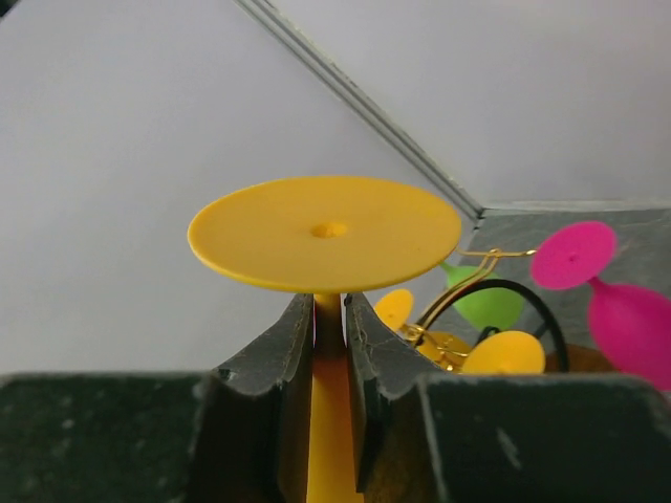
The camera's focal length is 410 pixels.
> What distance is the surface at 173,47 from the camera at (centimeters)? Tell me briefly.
Looks like 73.9 centimeters.
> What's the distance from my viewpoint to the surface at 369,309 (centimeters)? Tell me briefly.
Roughly 12.0 centimeters from the viewpoint.
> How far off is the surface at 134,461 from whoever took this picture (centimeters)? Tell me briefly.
The camera is 3.0 centimeters from the surface at 134,461.
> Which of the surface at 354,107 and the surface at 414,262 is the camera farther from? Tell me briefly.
The surface at 354,107, it's more distant.
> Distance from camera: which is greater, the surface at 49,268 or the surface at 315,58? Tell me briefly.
The surface at 315,58 is the farther one.
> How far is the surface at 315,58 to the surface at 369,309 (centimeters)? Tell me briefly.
They're about 80.2 centimeters apart.
